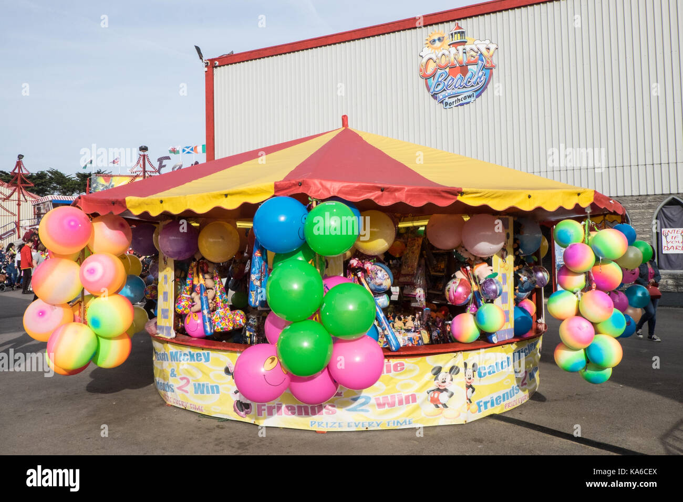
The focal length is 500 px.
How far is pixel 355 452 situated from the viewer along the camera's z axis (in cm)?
450

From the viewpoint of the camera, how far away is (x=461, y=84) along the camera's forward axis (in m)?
16.4

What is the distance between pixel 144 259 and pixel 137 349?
179 centimetres

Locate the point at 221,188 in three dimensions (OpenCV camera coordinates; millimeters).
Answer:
(-1190, -617, 4934)

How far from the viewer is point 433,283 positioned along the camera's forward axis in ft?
23.8

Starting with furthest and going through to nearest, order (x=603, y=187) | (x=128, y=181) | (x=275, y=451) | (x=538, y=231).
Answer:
(x=128, y=181) > (x=603, y=187) > (x=538, y=231) > (x=275, y=451)

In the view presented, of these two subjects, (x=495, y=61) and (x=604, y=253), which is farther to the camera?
(x=495, y=61)

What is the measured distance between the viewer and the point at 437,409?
5.21 meters

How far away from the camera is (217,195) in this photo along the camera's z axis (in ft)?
15.6

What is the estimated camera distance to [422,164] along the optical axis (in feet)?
19.6

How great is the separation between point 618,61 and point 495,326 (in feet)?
42.9

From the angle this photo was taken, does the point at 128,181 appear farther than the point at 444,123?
Yes

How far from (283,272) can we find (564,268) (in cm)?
320

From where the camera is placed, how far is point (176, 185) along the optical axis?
5.77 metres

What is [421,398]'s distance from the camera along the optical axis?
517 cm

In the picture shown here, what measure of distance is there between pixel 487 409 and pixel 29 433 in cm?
479

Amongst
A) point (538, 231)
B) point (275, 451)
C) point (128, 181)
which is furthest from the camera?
point (128, 181)

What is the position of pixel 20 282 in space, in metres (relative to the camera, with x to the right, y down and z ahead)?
(-14.38, 1.42, 22.27)

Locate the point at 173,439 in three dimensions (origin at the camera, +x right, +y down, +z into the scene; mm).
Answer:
(-1638, 1837, 4840)

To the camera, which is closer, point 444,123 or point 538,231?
point 538,231

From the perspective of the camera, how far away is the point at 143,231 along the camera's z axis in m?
6.68

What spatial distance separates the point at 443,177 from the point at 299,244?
1.92 meters

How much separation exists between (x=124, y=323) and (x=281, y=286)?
2311 millimetres
